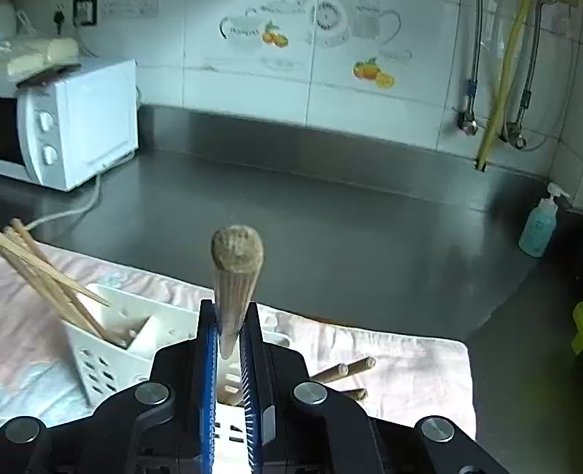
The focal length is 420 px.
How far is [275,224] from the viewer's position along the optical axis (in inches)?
31.99

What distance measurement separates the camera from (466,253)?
0.811 meters

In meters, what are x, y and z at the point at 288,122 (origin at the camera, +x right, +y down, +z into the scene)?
(-0.004, -0.284, 1.011)

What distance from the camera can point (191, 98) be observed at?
3.348 ft

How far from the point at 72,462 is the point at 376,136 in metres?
1.003

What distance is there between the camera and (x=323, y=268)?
705mm

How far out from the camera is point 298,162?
103.9 cm

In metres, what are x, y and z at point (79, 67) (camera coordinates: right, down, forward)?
(-0.459, -0.375, 0.776)

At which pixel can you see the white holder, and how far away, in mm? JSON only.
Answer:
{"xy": [103, 358], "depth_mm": 318}

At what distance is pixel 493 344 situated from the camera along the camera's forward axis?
0.586 metres

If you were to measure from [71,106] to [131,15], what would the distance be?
0.380 m

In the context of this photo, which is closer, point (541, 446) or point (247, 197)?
point (541, 446)

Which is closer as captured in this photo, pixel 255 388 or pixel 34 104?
pixel 255 388

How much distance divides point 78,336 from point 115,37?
3.102ft

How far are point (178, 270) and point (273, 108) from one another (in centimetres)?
53.5

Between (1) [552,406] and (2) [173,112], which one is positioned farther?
(2) [173,112]

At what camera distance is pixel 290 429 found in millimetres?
73

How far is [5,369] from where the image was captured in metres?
0.396
